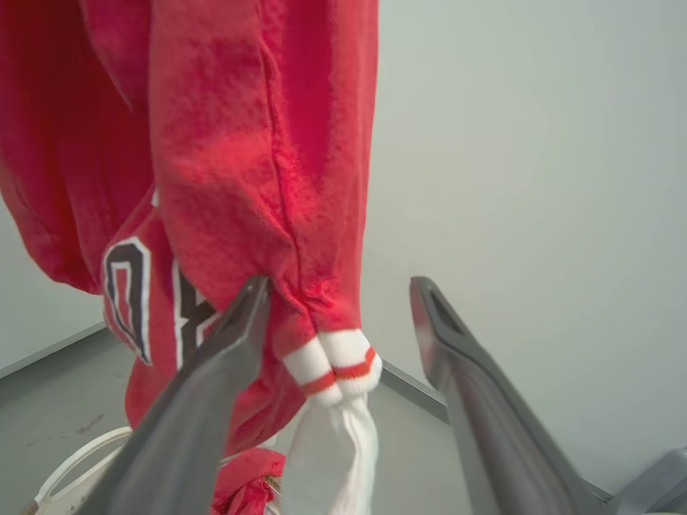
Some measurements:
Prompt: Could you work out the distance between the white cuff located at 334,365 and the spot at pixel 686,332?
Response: 62.7 centimeters

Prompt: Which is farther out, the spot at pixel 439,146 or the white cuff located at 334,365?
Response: The spot at pixel 439,146

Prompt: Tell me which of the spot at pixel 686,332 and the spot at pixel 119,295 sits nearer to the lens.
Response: The spot at pixel 119,295

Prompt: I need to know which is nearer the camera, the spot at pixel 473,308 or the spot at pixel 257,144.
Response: The spot at pixel 257,144

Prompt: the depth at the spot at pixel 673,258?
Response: 47.8 centimeters

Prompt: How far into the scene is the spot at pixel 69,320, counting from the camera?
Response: 56.6 centimeters

